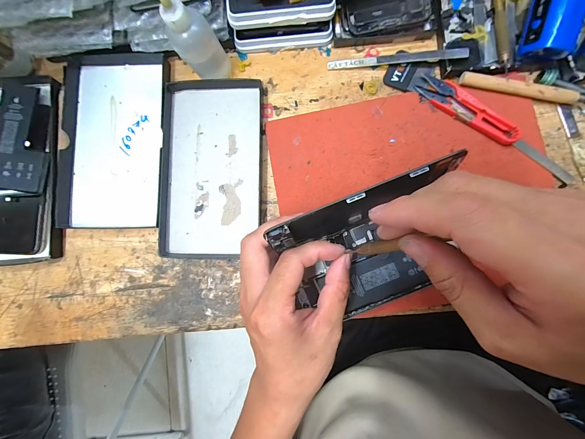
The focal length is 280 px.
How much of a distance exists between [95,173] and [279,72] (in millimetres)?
214

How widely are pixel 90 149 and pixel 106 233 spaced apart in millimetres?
88

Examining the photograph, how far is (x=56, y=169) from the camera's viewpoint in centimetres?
27.6

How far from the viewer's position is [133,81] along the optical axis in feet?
0.960

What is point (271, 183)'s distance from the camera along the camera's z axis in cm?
28.2

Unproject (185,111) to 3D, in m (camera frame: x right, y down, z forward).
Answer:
(-0.110, -0.111, 0.286)

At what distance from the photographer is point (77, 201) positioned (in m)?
0.284

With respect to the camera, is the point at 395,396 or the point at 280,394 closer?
the point at 280,394

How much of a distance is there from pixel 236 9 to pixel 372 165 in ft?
0.614

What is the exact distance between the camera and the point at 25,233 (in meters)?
0.280

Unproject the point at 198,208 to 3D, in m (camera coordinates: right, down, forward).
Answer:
(-0.094, -0.011, 0.281)

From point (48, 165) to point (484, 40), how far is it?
1.449ft

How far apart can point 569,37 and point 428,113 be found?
0.117 meters

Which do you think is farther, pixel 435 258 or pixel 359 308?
pixel 359 308

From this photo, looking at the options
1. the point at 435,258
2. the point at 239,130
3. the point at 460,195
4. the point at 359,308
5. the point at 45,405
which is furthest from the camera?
the point at 45,405

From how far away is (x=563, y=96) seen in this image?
25.3 centimetres

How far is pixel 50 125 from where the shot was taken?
0.913 feet

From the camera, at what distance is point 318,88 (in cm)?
28.6

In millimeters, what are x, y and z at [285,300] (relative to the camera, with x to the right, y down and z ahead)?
(-5, 56, 193)

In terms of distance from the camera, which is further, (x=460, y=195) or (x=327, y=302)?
(x=327, y=302)

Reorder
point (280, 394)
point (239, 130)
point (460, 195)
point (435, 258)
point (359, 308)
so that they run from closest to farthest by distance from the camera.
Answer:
1. point (460, 195)
2. point (435, 258)
3. point (280, 394)
4. point (359, 308)
5. point (239, 130)

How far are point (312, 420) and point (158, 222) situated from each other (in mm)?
282

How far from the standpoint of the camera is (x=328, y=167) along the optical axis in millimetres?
274
